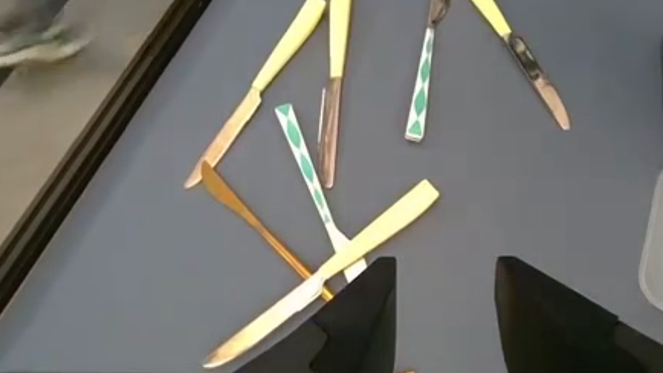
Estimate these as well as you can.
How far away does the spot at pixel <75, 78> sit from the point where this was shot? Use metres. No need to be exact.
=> 1.77 metres.
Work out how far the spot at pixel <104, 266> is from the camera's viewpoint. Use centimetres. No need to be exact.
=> 42 centimetres.
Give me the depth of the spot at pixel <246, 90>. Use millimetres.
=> 471 millimetres.
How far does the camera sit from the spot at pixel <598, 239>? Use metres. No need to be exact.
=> 0.36 metres.
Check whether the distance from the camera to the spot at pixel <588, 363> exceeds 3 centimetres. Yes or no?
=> Yes.
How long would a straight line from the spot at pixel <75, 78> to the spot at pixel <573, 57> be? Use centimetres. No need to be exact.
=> 173 centimetres.
